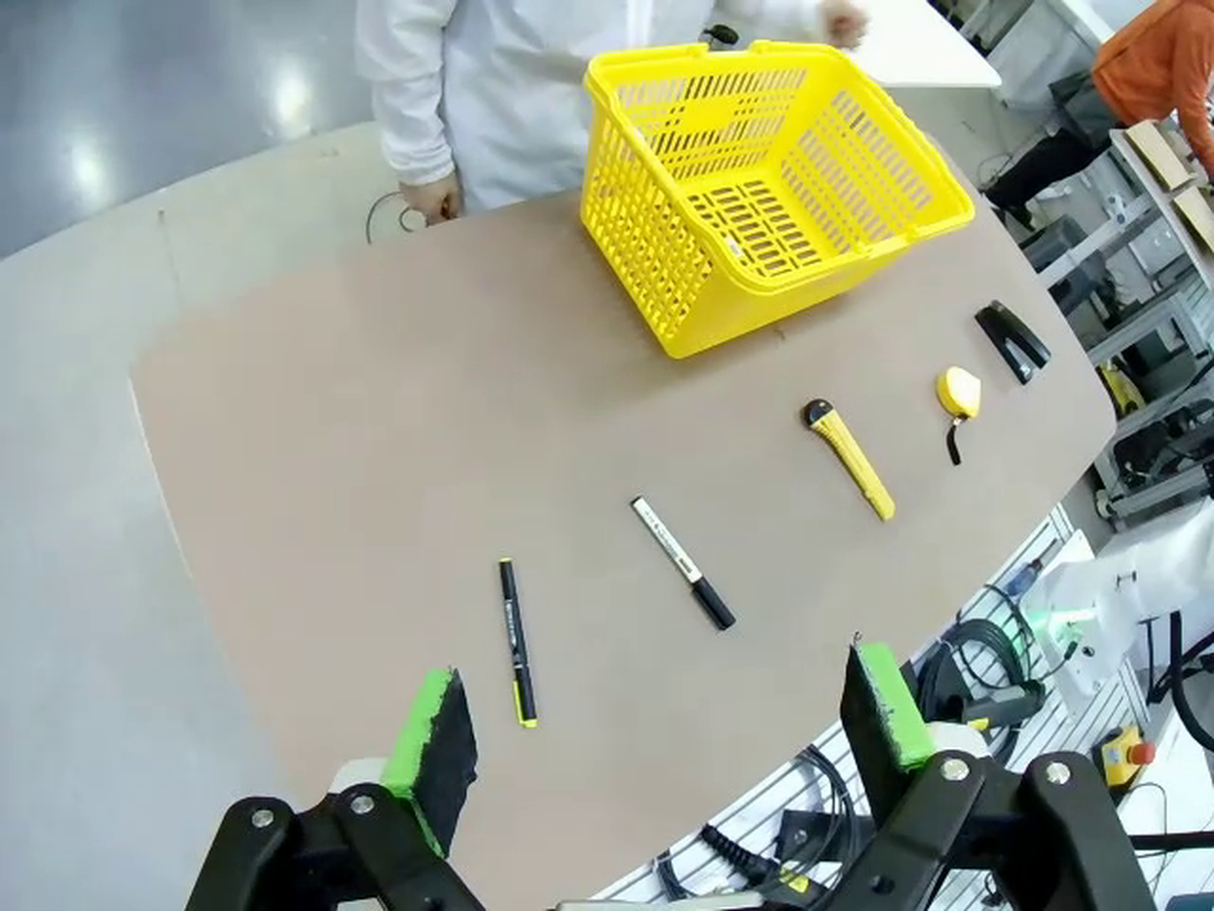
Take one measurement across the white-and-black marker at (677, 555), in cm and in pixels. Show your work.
Physical span ≈ 13.8 cm
Edge pixels: (636, 498), (729, 627)
Span in pixels = √((729 − 636)² + (627 − 498)²) = 159 px
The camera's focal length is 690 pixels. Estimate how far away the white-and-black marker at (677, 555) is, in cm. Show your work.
Distance from the camera = focal length × physical span / span in pixels = 690 × 13.8 / 159 = 59.9 cm
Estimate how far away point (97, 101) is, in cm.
153.4
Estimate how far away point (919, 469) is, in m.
0.706
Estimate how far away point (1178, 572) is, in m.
0.674
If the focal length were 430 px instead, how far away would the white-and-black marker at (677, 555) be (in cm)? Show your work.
Distance from the camera = focal length × physical span / span in pixels = 430 × 13.8 / 159 = 37.3 cm
